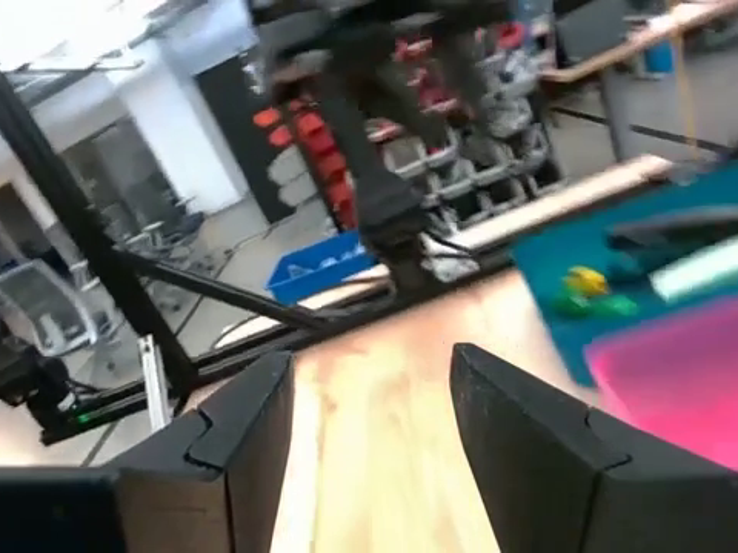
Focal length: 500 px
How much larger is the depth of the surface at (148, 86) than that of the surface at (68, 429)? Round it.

3.6 m

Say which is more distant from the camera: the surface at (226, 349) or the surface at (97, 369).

the surface at (97, 369)

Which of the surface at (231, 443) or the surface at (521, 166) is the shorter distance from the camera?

the surface at (231, 443)

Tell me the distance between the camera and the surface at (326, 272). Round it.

2.3 m

